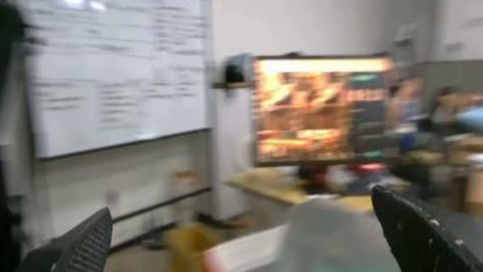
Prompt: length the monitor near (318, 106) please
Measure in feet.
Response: 1.8

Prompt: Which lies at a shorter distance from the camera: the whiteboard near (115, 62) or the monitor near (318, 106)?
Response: monitor

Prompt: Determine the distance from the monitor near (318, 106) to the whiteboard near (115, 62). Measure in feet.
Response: 5.0

